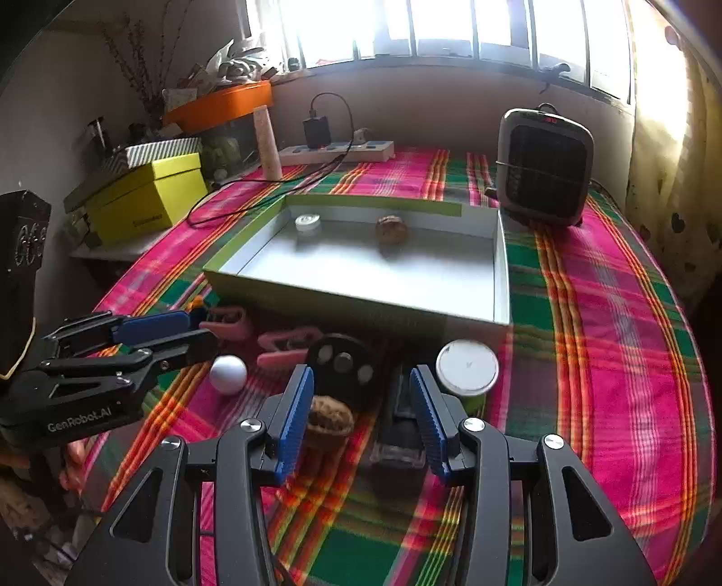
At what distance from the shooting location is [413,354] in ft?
0.574

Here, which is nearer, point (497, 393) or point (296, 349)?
point (497, 393)

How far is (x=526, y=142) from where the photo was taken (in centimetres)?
22.4

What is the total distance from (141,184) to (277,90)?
1.422 feet

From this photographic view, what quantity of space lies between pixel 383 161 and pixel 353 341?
1.346ft

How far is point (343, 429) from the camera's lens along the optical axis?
5.10 inches

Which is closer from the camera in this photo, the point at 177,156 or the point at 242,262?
the point at 242,262

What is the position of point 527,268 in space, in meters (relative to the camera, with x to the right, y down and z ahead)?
(0.156, -0.031, 0.222)

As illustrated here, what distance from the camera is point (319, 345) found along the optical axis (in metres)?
0.164

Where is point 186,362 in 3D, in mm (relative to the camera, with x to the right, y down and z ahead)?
(-91, 32, 124)

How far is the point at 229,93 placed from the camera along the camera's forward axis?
0.413 meters

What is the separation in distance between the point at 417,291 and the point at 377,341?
0.056 meters

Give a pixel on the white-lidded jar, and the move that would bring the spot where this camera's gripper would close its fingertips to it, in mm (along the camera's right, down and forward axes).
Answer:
(467, 368), offset (55, -3, 3)

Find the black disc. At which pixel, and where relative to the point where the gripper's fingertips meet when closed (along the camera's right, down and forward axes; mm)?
[343, 363], offset (-9, -2, 23)

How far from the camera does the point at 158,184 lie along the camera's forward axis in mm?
352

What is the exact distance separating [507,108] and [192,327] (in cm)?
67.8

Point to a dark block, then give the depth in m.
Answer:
(400,433), 0.123 m

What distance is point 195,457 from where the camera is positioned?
0.063 metres

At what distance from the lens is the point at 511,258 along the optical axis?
0.234 metres

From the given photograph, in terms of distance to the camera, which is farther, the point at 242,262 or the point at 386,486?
the point at 242,262
